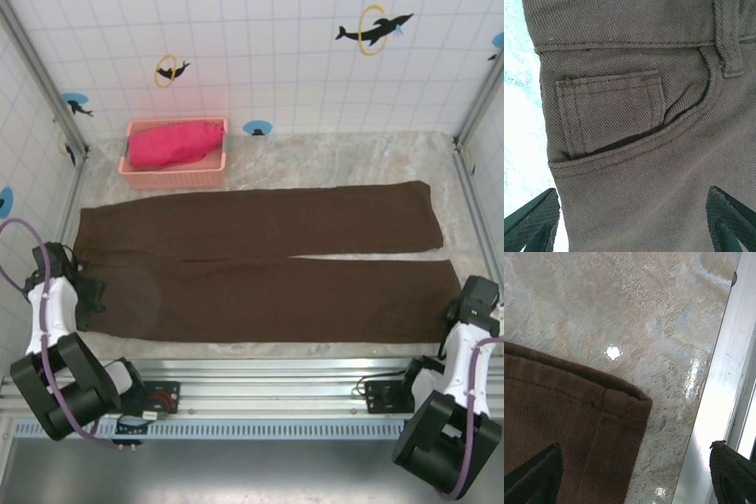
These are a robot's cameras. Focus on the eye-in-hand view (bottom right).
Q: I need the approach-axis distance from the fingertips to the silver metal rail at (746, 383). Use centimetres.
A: 4 cm
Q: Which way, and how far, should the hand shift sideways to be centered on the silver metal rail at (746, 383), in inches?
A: Right: 3 in
